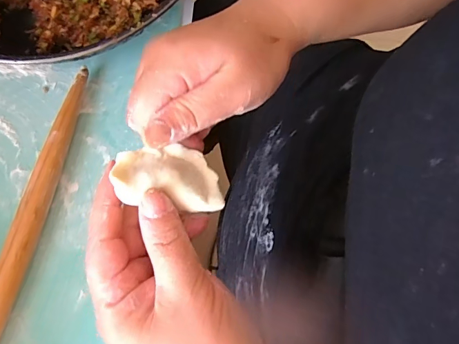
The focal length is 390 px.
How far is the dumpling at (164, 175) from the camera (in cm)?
19.7
